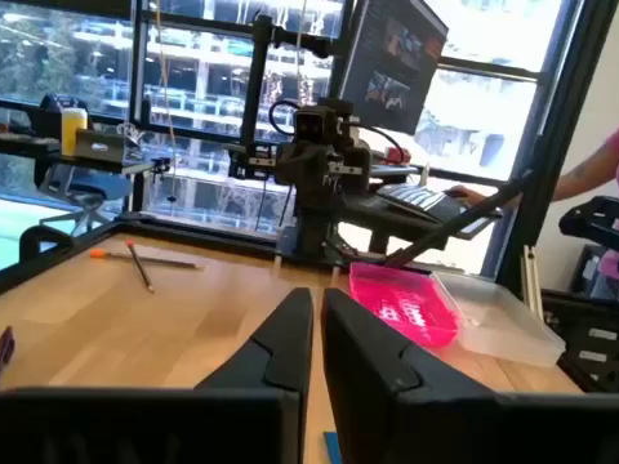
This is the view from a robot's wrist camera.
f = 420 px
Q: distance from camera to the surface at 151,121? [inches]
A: 127.1 in
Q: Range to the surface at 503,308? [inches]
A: 28.5 in
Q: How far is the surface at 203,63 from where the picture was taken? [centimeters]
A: 313.0 cm
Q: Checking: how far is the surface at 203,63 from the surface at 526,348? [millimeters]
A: 3142 mm
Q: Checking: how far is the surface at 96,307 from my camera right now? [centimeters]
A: 48.9 cm
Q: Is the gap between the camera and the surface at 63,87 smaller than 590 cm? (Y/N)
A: Y
